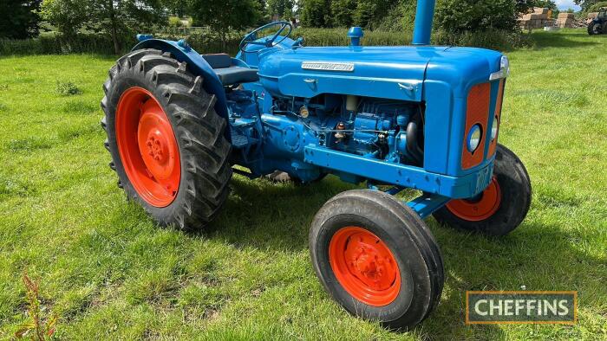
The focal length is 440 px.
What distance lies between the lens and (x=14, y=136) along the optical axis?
5762 mm

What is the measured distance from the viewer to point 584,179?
440 centimetres

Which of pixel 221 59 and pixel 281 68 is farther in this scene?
pixel 221 59

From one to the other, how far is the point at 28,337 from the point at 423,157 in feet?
7.77

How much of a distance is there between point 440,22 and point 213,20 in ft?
33.6

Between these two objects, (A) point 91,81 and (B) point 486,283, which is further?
(A) point 91,81

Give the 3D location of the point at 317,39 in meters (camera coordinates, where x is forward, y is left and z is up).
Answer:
(20.38, -0.67, 6.15)

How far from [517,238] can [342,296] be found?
162 centimetres

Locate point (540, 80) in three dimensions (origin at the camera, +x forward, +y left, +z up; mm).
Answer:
(10977, -5978, 2262)

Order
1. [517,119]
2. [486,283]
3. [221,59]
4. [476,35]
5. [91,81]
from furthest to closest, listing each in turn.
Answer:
[476,35] > [91,81] > [517,119] > [221,59] > [486,283]

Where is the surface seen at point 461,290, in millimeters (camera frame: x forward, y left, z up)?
(2773, -1008, -765)

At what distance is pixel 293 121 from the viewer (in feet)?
10.6

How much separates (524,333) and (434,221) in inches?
52.2

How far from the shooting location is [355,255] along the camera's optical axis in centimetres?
251

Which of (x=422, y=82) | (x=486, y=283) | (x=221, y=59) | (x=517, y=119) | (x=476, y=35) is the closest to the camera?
(x=422, y=82)

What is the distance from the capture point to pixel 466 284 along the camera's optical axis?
284cm

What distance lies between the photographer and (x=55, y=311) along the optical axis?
8.32ft

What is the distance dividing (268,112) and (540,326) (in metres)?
2.36

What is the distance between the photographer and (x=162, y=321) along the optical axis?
97.7 inches

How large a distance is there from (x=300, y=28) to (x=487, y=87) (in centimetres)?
2169

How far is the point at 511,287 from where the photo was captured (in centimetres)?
279

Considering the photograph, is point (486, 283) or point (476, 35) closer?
point (486, 283)

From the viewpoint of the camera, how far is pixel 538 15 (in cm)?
3722
